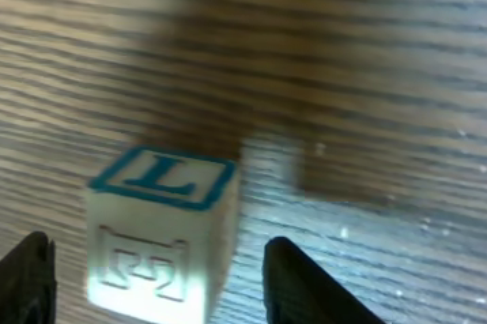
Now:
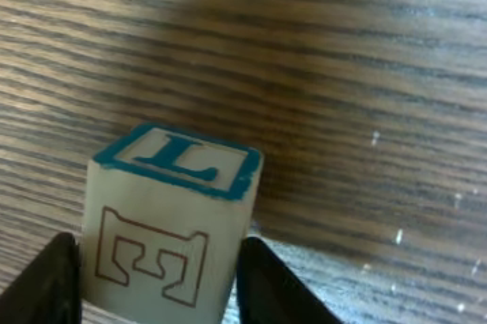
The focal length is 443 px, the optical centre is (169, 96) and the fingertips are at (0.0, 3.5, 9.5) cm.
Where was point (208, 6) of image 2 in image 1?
[172, 36]
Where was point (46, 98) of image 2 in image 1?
[42, 116]
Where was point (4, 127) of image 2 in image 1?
[6, 141]
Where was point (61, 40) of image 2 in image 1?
[52, 66]
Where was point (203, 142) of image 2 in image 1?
[186, 159]
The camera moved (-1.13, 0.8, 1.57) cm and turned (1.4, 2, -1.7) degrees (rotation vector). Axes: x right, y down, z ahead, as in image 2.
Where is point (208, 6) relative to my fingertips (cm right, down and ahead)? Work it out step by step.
In image 1: (172, 36)
Lens distortion: small
With the camera's turn undone = (172, 36) rotated by (-1.4, -2, 1.7) degrees = (158, 47)
Parallax in x = 158 - 208 = -50 px
Pixels from centre = 158 - 169 = -11 px
Depth = (focal length × move right - pixels from centre × move ahead) / parallax = (443 × (-1.13) - (-11) × 1.57) / (-50) = (-500.59 - (-17.27)) / (-50) = -483.32 / (-50) = 9.7 cm
Right of the camera = (x - centre x) × depth / focal length = (208 - 169) × 9.7 / 443 = 0.9 cm
Down from the camera = (y - centre y) × depth / focal length = (6 - 96) × 9.7 / 443 = -2.0 cm
Offset = (right, down, depth) - fingertips = (0.9, -2.0, 9.7) - (0.0, 3.5, 9.5) = (0.9, -5.5, 0.2) cm
Between the fingers? no
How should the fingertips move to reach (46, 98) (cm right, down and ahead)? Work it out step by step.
In image 1: (42, 116)
Lens distortion: small
With the camera's turn undone = (42, 116) rotated by (-1.4, -2, 1.7) degrees = (24, 123)
Parallax in y = 123 - 98 = 25 px
Pixels from centre = 123 - 96 = 27 px
Depth = (focal length × move down - pixels from centre × move ahead) / parallax = (443 × 0.8 - 27 × 1.57) / 25 = (354.4 - 42.39) / 25 = 312.01 / 25 = 12.5 cm
Right of the camera = (x - centre x) × depth / focal length = (46 - 169) × 12.5 / 443 = -3.5 cm
Down from the camera = (y - centre y) × depth / focal length = (98 - 96) × 12.5 / 443 = 0.1 cm
Offset = (right, down, depth) - fingertips = (-3.5, 0.1, 12.5) - (0.0, 3.5, 9.5) = (-3.5, -3.4, 3.0) cm
Between the fingers? no
